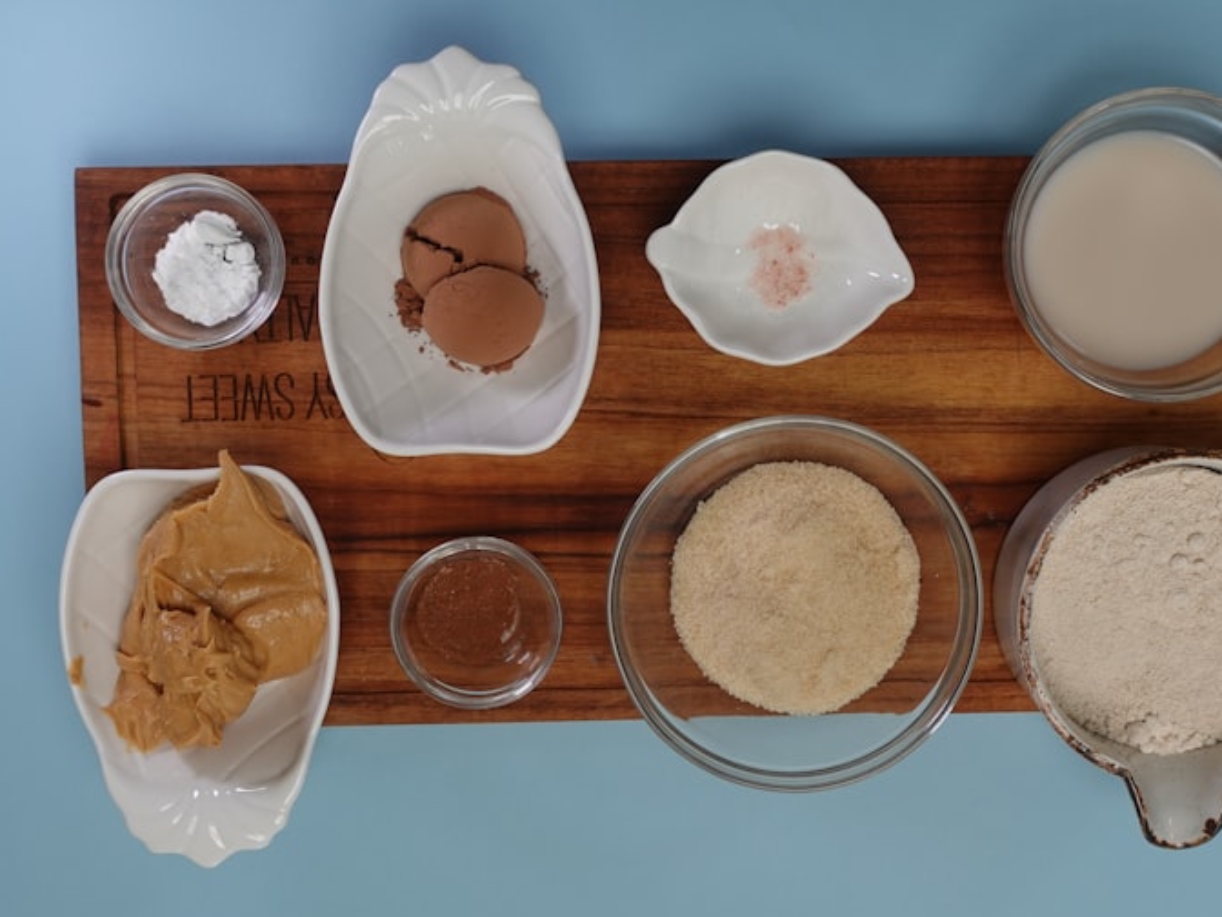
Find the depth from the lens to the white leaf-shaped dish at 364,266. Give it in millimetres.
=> 484 mm
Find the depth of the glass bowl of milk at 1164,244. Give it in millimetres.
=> 485 mm
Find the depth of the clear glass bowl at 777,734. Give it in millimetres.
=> 499 mm
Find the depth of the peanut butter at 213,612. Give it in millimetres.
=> 474 mm
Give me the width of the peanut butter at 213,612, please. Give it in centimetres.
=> 7.1 cm
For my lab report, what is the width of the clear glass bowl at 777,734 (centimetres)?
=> 14.3 cm
